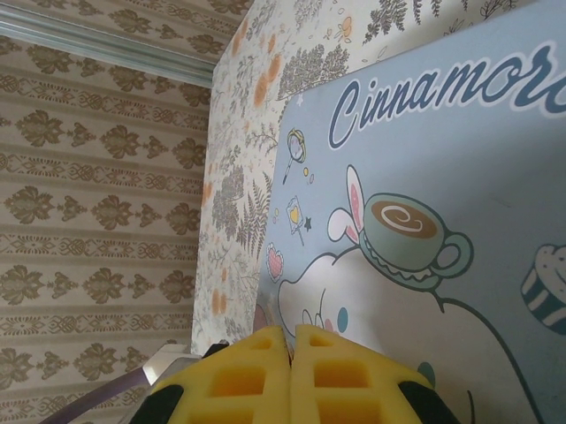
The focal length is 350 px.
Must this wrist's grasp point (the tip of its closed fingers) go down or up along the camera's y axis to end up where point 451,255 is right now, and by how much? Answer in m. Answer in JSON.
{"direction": "up", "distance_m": 0.025}

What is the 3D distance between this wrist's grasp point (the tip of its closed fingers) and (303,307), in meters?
0.050

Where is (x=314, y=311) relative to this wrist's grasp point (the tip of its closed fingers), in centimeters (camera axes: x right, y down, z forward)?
(1.0, 0.4, 4.3)

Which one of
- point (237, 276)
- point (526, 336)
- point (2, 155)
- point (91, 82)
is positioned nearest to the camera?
point (526, 336)

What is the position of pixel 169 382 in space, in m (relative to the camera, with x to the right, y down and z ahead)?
(-0.022, 0.033, 0.066)

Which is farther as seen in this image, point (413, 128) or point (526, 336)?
point (413, 128)

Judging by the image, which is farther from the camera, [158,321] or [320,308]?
[158,321]

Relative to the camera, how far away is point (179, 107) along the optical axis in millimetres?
741

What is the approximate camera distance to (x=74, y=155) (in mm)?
650

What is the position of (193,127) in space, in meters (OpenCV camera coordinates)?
(-0.201, -0.183, 0.751)

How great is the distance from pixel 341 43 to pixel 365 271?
21.7cm

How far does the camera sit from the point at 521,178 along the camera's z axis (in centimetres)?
7.3

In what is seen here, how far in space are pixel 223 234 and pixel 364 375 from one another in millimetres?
454

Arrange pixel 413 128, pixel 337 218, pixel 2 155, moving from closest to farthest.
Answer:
pixel 413 128 → pixel 337 218 → pixel 2 155

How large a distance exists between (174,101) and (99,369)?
1.821ft

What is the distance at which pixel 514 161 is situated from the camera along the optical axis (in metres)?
0.075

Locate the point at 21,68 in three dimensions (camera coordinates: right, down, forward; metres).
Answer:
(-0.481, -0.261, 0.622)

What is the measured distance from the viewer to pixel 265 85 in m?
0.411

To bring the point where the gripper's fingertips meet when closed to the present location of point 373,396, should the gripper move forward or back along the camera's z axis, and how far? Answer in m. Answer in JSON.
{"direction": "back", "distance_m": 0.034}

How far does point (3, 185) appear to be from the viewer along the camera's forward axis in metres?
0.600

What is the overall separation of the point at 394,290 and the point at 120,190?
2.249ft

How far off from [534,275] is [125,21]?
740 mm

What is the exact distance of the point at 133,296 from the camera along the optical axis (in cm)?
67.8

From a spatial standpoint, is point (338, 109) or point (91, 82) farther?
point (91, 82)

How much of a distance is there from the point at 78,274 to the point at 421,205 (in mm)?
701

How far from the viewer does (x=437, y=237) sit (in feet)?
0.296

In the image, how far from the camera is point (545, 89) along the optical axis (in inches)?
2.78
